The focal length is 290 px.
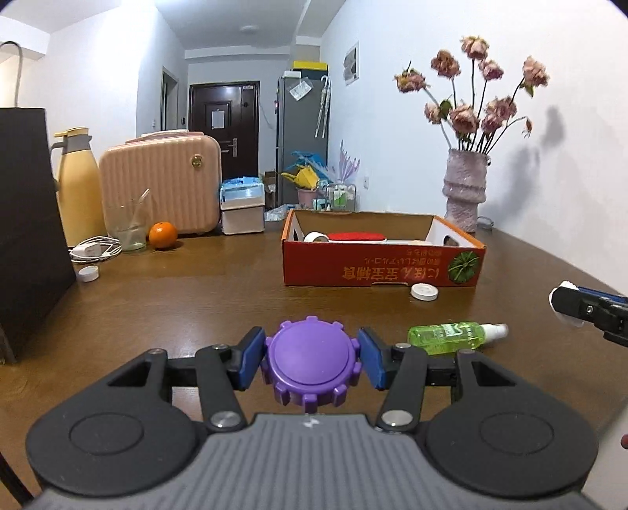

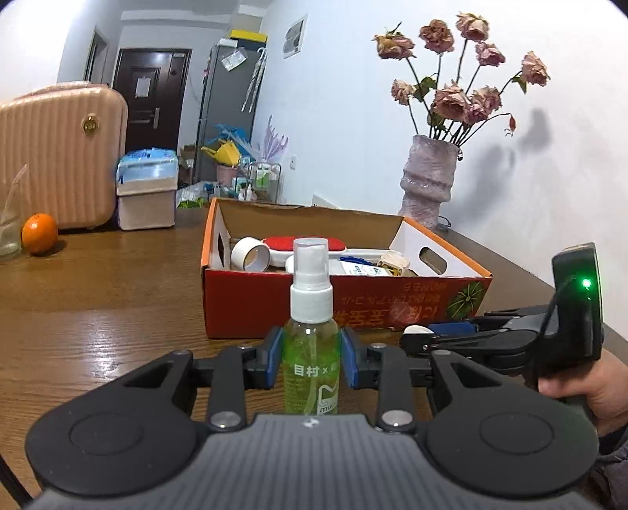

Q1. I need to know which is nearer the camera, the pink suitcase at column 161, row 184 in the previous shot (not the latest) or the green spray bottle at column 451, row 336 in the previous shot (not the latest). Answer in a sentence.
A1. Comparing the pink suitcase at column 161, row 184 in the previous shot (not the latest) with the green spray bottle at column 451, row 336 in the previous shot (not the latest), the nearer to the camera is the green spray bottle.

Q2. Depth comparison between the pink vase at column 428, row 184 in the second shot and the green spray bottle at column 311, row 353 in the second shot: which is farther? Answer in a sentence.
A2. Of the pink vase at column 428, row 184 in the second shot and the green spray bottle at column 311, row 353 in the second shot, the camera is farther from the pink vase.

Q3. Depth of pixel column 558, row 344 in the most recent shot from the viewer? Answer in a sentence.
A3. From the lens, pixel column 558, row 344 in the most recent shot is about 161 mm away.

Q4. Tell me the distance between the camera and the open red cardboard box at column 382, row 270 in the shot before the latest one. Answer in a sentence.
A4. Measured from the camera, the open red cardboard box at column 382, row 270 in the shot before the latest one is 425 mm away.

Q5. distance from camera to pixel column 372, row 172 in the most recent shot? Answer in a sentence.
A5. Pixel column 372, row 172 in the most recent shot sits 1217 mm from the camera.

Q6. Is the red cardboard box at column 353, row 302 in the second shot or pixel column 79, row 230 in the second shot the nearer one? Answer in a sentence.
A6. Of the red cardboard box at column 353, row 302 in the second shot and pixel column 79, row 230 in the second shot, the lower depth value goes to the red cardboard box at column 353, row 302 in the second shot.

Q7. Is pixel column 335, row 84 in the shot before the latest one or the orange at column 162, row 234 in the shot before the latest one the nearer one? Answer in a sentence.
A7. Comparing how far pixel column 335, row 84 in the shot before the latest one and the orange at column 162, row 234 in the shot before the latest one are from the camera, the nearer is the orange at column 162, row 234 in the shot before the latest one.

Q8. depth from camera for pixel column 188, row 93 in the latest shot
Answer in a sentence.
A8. Relative to the camera, pixel column 188, row 93 in the latest shot sits at a depth of 3658 mm.

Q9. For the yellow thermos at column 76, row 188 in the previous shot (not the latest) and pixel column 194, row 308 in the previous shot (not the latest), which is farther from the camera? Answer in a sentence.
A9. Between the yellow thermos at column 76, row 188 in the previous shot (not the latest) and pixel column 194, row 308 in the previous shot (not the latest), the object deeper in the scene is the yellow thermos at column 76, row 188 in the previous shot (not the latest).

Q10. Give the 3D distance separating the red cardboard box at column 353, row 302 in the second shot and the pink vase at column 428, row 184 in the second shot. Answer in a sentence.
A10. The vector from the red cardboard box at column 353, row 302 in the second shot to the pink vase at column 428, row 184 in the second shot has a length of 501 mm.

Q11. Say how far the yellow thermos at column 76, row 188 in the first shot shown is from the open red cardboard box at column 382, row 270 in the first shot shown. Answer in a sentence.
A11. The actual distance between the yellow thermos at column 76, row 188 in the first shot shown and the open red cardboard box at column 382, row 270 in the first shot shown is close to 722 mm.

